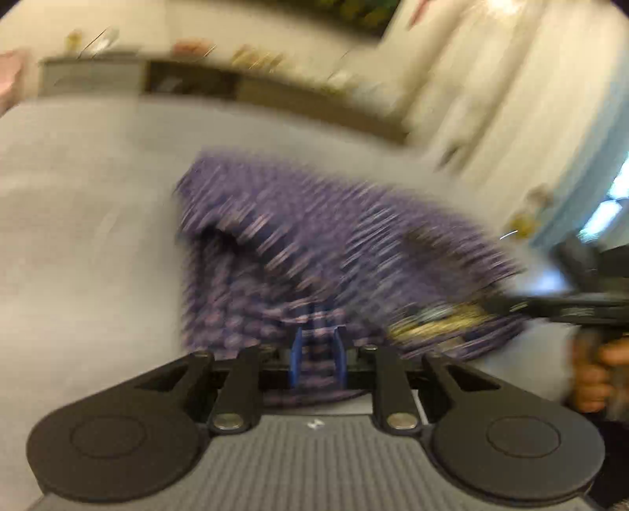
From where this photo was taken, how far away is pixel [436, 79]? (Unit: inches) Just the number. 59.8
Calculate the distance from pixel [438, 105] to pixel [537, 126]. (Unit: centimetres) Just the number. 68.4
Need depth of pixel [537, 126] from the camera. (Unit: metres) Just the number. 1.287
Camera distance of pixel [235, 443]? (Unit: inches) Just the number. 2.1
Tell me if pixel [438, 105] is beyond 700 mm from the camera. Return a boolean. true
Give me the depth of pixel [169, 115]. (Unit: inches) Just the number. 15.8
